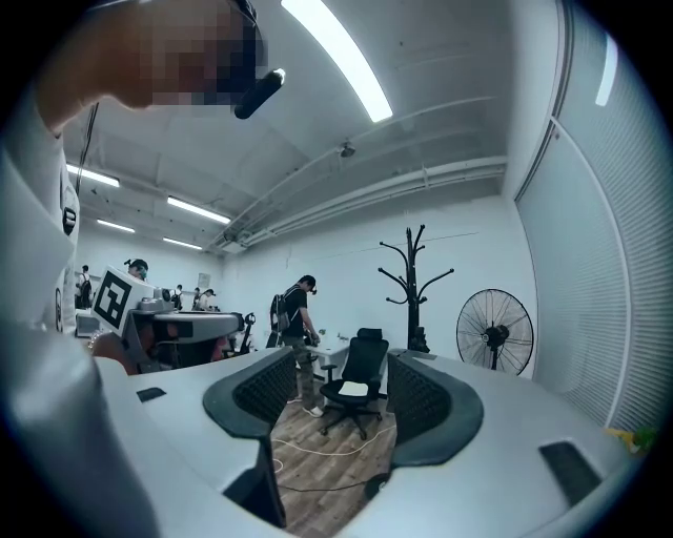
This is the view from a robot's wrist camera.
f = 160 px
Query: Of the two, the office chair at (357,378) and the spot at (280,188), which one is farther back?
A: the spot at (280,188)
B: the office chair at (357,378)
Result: A
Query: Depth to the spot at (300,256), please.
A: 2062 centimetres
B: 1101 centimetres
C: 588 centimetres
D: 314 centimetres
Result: D
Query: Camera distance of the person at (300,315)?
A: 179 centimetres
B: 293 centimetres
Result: A
